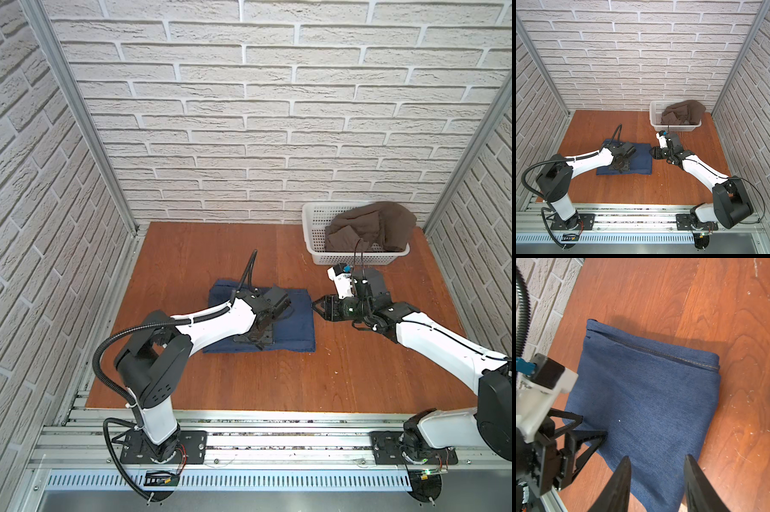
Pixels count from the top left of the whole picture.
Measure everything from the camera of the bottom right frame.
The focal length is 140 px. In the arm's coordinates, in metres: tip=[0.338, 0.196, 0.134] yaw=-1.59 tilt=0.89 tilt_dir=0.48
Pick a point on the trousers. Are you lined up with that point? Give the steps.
Trousers: pixel (649, 398)
Where the gripper would land if lowered straight down: (699, 444)
Gap right in the picture ≈ -0.069 m
Gap up in the picture ≈ 0.062 m
Picture right, in the arm's axes = (cos(yaw), sin(yaw)) = (cos(-1.59), sin(-1.59)) = (-0.019, -1.000)
Picture up, in the arm's axes = (-sin(yaw), cos(yaw)) = (1.000, -0.019)
Move = gap right × picture right + gap up × picture up = -0.069 × (-0.019, -1.000) + 0.062 × (1.000, -0.019) = (0.063, 0.068) m
Goal = tip + move = (0.338, 0.196) + (0.063, 0.068) = (0.401, 0.264) m
Length of the move = √(0.063² + 0.068²) = 0.093 m
Lined up (within 0.02 m)? 0.093 ≥ 0.02, so no
